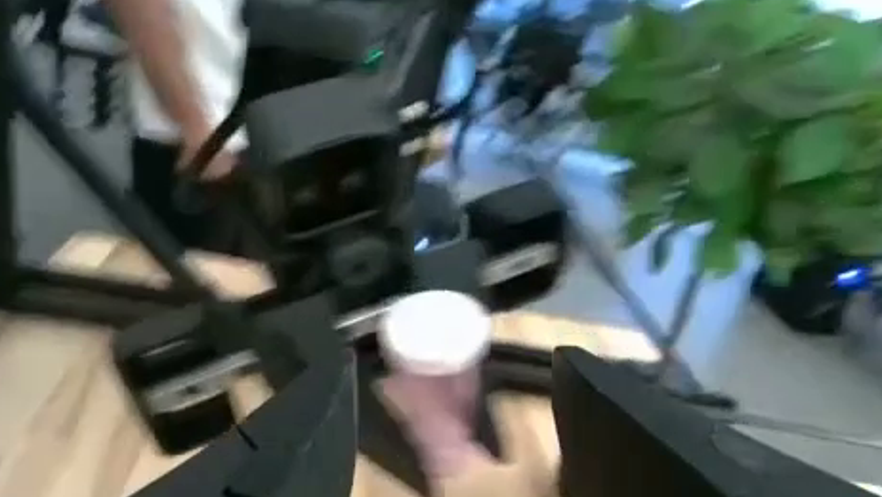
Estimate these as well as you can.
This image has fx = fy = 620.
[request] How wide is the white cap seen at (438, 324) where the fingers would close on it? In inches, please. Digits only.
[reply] 1.2
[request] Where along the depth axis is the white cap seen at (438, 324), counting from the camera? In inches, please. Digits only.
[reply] 6.7
